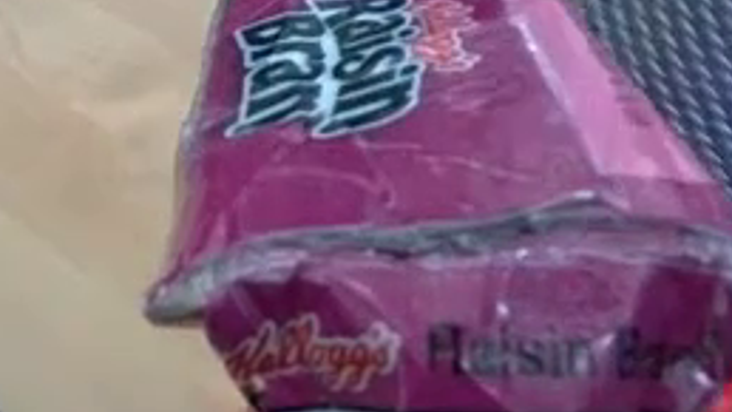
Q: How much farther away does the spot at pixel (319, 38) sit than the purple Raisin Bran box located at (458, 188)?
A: 0.023 meters
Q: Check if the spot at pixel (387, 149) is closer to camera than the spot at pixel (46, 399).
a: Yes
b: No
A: a
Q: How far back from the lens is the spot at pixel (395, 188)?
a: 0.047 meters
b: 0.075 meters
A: b
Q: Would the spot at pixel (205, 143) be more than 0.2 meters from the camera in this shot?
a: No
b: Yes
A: a
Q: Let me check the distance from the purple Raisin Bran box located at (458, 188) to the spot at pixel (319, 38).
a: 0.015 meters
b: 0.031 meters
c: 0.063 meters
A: b
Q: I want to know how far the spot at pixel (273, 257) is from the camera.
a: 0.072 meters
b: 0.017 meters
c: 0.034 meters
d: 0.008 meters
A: a
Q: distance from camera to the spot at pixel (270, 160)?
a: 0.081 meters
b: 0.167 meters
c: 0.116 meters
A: a
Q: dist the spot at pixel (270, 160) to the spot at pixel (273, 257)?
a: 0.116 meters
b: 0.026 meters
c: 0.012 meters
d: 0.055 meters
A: c
